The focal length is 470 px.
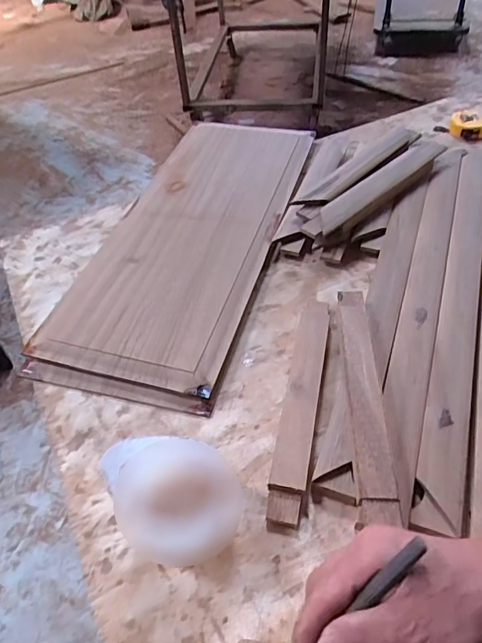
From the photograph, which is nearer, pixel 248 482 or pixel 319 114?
pixel 248 482

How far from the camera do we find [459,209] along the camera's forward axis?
764mm

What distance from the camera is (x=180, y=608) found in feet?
1.427

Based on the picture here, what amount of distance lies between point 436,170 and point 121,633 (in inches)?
31.90

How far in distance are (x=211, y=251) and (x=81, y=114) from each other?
2.307 m

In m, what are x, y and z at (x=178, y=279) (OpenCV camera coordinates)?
(-0.091, -0.061, 0.693)

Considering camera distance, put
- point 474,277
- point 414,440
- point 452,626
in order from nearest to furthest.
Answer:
point 452,626 < point 414,440 < point 474,277

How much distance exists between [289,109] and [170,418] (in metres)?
2.136

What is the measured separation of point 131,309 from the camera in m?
0.655

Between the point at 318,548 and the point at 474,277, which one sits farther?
the point at 474,277

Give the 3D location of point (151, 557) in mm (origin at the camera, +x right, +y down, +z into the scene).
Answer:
(-88, 232, 467)

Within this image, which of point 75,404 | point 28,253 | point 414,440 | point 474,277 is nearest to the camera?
point 414,440

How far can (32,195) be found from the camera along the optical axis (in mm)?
2092

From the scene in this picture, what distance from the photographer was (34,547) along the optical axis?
1.181 meters

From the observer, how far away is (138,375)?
0.592 meters

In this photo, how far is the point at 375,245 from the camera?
28.82 inches

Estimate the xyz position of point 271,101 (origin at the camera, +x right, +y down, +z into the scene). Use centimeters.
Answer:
(15.0, -108.0, 233.0)

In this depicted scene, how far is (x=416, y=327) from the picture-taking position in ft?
1.988

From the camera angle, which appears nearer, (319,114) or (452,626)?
(452,626)

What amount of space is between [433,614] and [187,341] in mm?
420

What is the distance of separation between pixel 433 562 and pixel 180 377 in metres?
0.369

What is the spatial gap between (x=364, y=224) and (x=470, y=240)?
0.526 ft

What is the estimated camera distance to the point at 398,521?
0.425 meters
